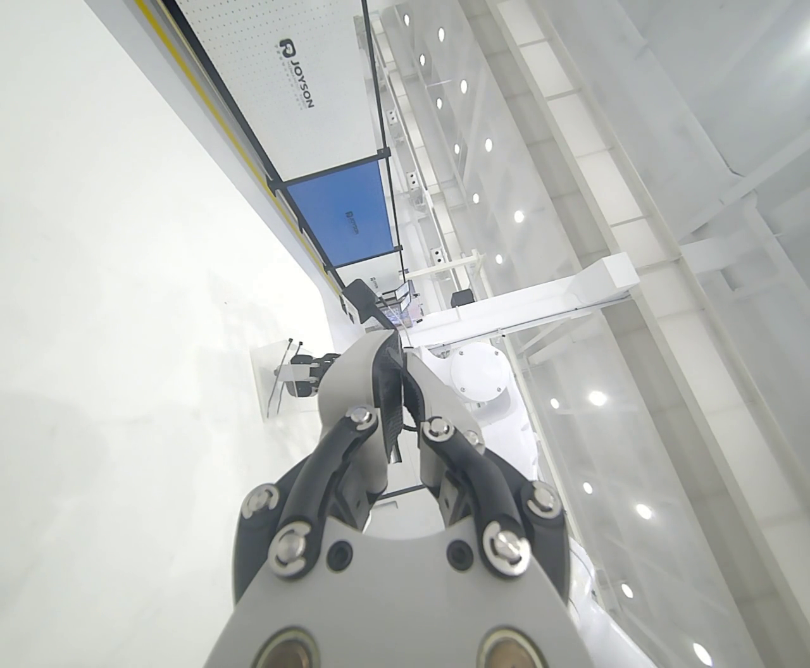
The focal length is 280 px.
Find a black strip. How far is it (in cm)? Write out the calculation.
Position in the image: (381, 152)
Edges: (285, 186), (390, 151)
Apparent size = √((390 − 285)² + (186 − 151)²) = 111 px
Actual size ≈ 81.6 cm
Depth = focal length × actual size ÷ apparent size = 280 × 81.6 ÷ 111 = 205.8 cm
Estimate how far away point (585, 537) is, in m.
4.307
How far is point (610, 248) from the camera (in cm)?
279.2
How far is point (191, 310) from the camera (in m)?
0.265
